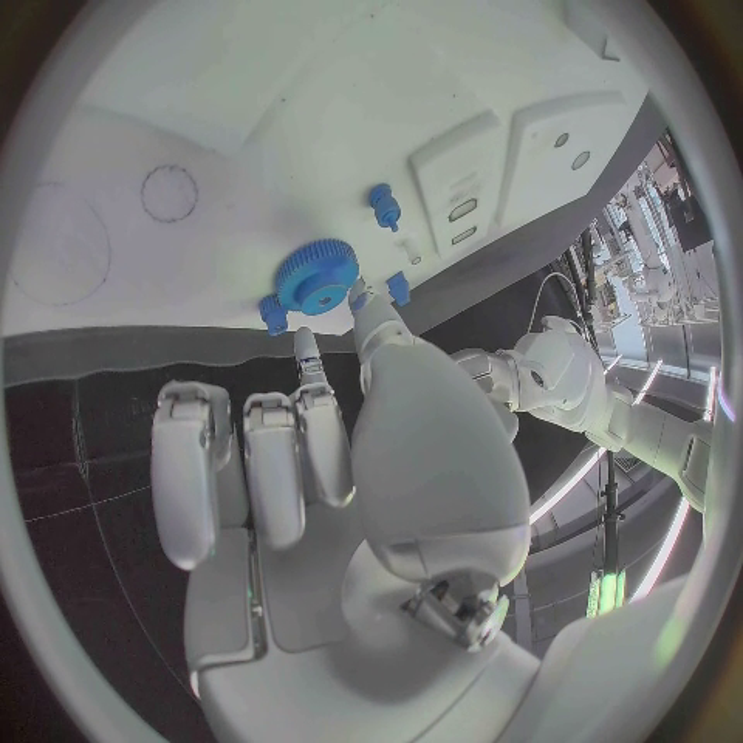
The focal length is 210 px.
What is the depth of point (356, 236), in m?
0.127
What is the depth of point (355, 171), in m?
0.081
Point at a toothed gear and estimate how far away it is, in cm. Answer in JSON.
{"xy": [316, 277], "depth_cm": 12.6}
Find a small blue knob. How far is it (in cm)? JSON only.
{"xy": [383, 202], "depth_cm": 9.6}
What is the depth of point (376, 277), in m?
0.193
